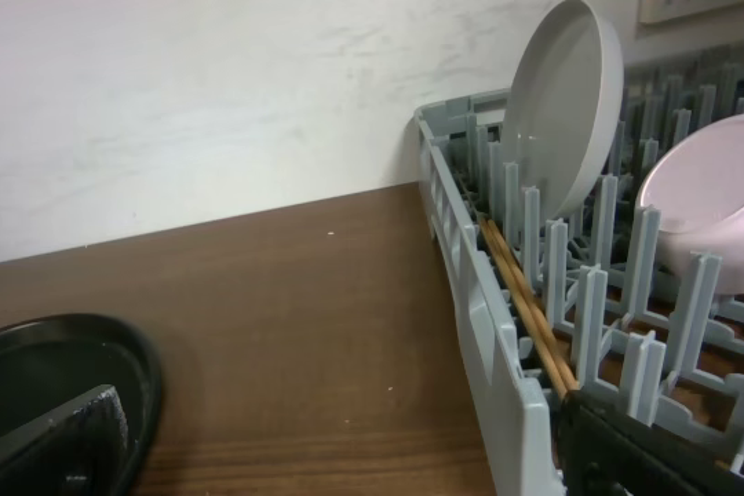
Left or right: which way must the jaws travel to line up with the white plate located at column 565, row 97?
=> My answer: right.
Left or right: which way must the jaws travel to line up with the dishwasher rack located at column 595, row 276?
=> My answer: right.
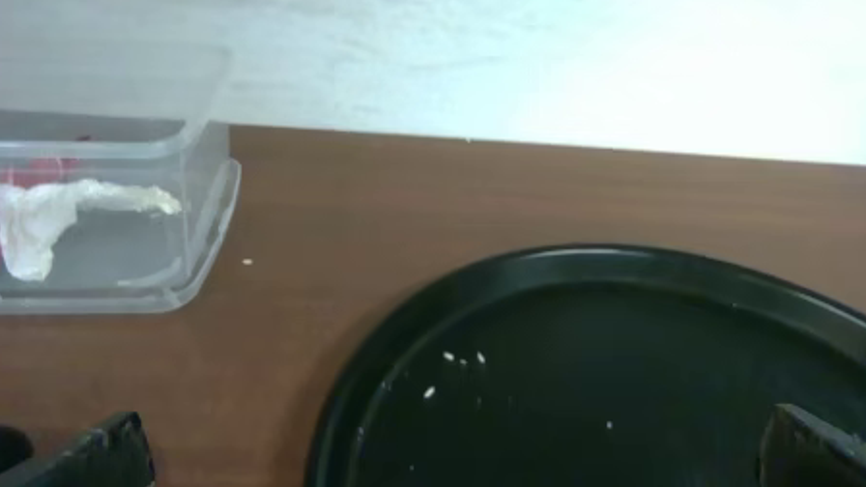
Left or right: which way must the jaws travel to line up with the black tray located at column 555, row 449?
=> My answer: right.
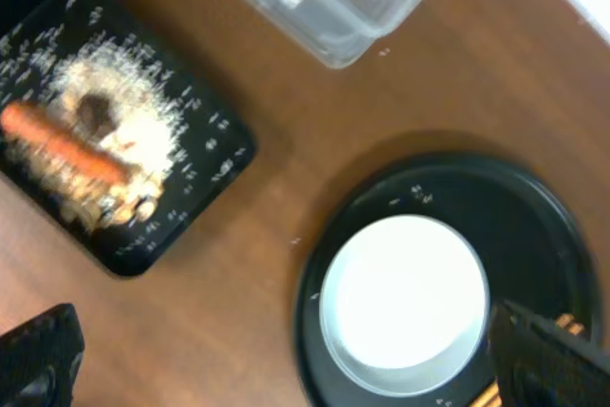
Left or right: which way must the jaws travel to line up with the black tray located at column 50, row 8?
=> My answer: left.
